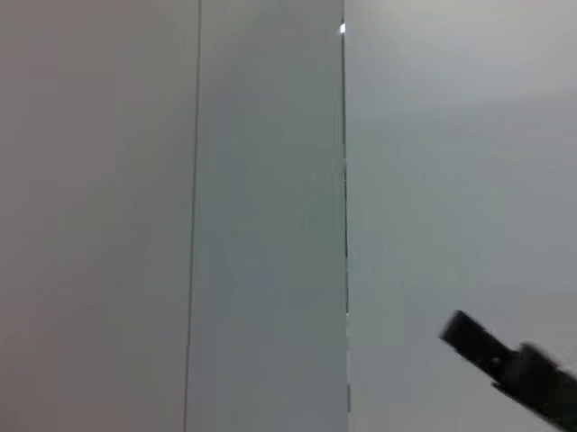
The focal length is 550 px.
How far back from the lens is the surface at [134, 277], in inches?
Around 22.1 in.
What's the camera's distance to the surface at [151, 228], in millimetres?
Around 584 mm.
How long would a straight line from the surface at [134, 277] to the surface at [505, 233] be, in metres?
Around 0.547 m.
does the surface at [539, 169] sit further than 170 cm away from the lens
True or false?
False.
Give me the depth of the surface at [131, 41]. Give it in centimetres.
Around 58.1 cm.
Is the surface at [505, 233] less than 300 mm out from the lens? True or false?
False.
